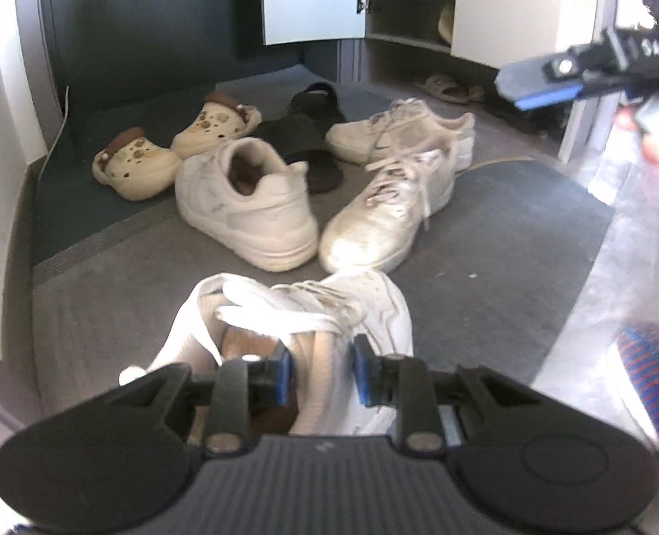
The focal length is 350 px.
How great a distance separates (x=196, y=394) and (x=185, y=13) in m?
1.17

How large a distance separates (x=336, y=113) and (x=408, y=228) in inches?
18.99

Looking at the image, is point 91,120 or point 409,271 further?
point 91,120

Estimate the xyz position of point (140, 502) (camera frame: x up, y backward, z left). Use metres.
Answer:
(-0.039, -0.041, 0.031)

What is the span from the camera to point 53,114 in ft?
1.90

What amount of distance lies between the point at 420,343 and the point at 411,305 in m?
0.05

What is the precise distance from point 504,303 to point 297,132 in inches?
16.76

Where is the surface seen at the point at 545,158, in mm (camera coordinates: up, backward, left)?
(273, -714, -544)

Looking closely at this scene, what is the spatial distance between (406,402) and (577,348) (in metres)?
0.38

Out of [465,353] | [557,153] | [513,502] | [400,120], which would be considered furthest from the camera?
[557,153]

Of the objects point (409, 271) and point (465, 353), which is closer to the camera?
point (465, 353)

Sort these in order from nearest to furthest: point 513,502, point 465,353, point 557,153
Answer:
point 513,502 < point 465,353 < point 557,153

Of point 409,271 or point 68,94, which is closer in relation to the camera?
point 409,271

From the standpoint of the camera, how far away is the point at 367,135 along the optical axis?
598 millimetres

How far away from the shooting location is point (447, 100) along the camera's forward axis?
1.00m

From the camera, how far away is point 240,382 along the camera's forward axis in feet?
0.28

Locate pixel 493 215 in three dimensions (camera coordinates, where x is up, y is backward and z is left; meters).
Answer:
(0.083, -0.510, -0.265)

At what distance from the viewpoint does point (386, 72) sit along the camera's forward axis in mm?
1175

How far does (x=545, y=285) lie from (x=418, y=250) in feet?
0.61

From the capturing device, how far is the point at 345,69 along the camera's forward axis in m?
1.09

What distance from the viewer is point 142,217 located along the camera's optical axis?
0.49 meters

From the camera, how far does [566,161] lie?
72.4 cm

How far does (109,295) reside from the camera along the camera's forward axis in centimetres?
37.4
